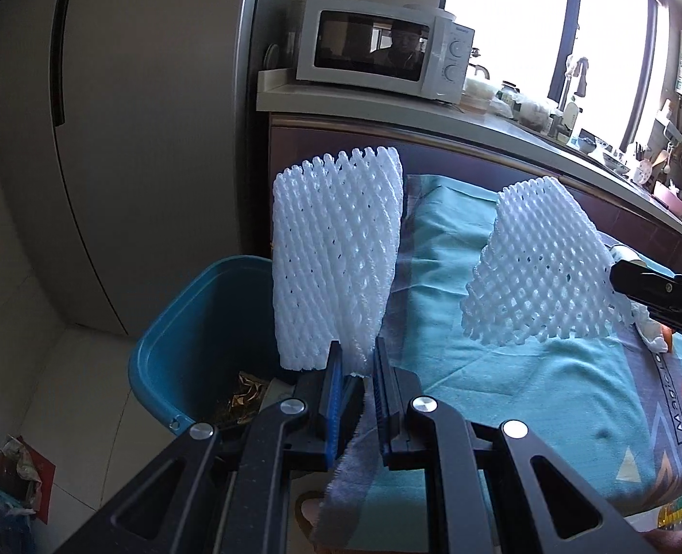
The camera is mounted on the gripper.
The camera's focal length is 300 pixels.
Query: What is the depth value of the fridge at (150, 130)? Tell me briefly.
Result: Roughly 0.496 m.
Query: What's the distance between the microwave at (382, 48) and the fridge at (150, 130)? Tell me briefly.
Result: Looks like 0.616 m.
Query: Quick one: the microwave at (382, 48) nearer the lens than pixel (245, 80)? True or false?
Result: False.
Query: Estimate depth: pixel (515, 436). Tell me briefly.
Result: About 0.057 m.
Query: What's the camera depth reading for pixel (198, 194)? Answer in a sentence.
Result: The depth is 0.608 m.
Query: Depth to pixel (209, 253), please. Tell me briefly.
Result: 0.717 m from the camera.
